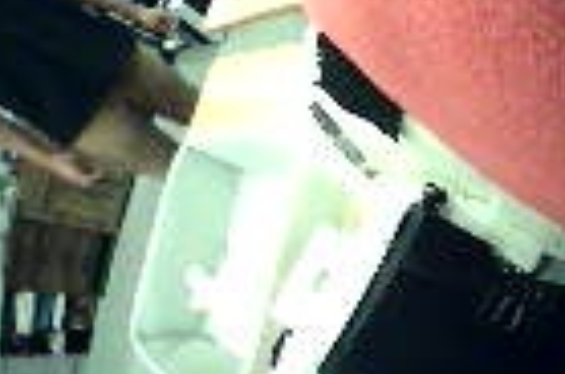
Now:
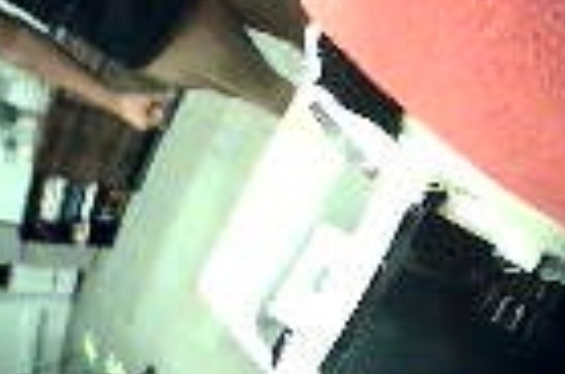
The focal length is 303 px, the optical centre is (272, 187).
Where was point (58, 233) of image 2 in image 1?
[36, 345]
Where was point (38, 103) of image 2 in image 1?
[0, 225]
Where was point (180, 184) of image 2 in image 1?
[139, 281]
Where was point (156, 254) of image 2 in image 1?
[129, 350]
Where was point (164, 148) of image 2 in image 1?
[120, 250]
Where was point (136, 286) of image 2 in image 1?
out of view
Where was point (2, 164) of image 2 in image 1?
out of view
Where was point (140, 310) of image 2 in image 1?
out of view
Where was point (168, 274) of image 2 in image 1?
[143, 367]
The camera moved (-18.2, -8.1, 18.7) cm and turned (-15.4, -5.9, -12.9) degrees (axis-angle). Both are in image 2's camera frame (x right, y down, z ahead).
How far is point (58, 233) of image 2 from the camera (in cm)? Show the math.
Match in image 1: (36, 345)
Lens distortion: too large to triangulate
Depth ≈ 214.2 cm
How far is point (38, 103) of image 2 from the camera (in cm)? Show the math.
Match in image 1: (0, 225)
Lens distortion: too large to triangulate
Depth ≈ 170.2 cm
